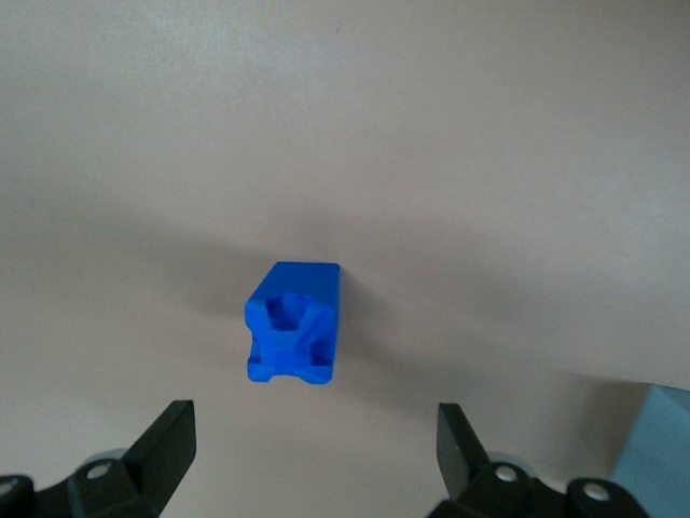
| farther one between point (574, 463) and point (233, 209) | Point (574, 463) |
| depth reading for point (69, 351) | 306 millimeters |
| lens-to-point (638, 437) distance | 308 millimeters |
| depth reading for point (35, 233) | 285 millimeters |
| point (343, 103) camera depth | 264 millimeters |
